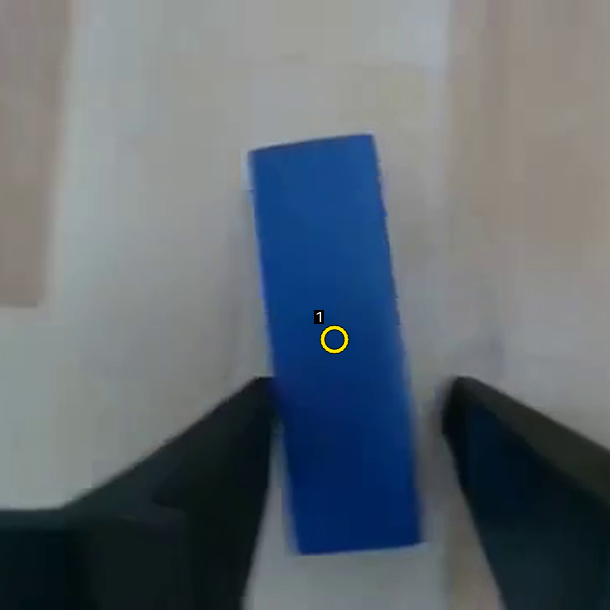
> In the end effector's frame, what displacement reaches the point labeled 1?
left 0.6 cm / up 1.7 cm / back 0.8 cm
